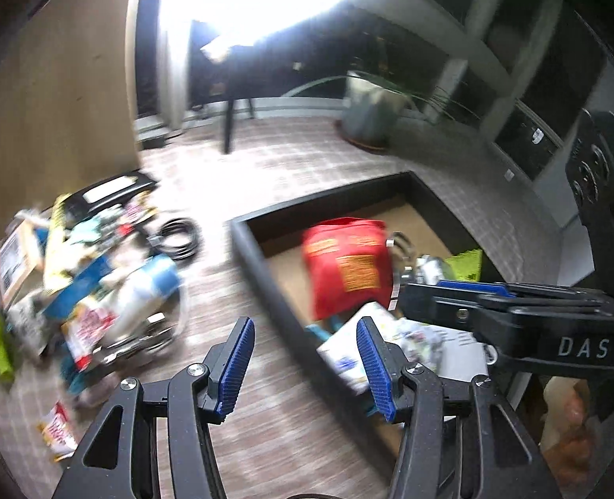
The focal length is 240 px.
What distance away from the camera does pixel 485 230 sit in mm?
446

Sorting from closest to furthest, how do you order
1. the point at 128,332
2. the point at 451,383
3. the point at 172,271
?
1. the point at 451,383
2. the point at 128,332
3. the point at 172,271

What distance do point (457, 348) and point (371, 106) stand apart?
1.406 ft

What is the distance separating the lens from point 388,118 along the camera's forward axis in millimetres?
422

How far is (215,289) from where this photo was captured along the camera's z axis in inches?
9.58

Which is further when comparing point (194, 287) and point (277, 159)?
point (277, 159)

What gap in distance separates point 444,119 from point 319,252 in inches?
39.69

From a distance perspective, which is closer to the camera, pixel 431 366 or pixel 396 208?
pixel 431 366

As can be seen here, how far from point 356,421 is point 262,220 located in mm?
215

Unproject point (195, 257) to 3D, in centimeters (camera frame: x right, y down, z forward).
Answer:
(-12.8, 0.8, 25.9)

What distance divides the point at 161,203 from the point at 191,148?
136mm

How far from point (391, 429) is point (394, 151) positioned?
542 millimetres

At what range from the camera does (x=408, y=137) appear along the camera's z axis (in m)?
0.596

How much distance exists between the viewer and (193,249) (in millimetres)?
256

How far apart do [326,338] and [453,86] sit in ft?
3.171

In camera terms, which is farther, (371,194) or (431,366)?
(371,194)

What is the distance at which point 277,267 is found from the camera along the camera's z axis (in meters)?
0.272

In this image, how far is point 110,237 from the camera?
21.5cm

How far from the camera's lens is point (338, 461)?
167mm

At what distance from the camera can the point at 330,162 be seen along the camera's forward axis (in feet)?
1.378

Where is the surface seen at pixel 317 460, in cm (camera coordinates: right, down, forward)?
(1.1, 20.1, 16.6)

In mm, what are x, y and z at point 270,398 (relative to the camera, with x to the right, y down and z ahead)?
(-34, 139, 195)

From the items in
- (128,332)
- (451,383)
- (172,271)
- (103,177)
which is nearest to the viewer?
(451,383)
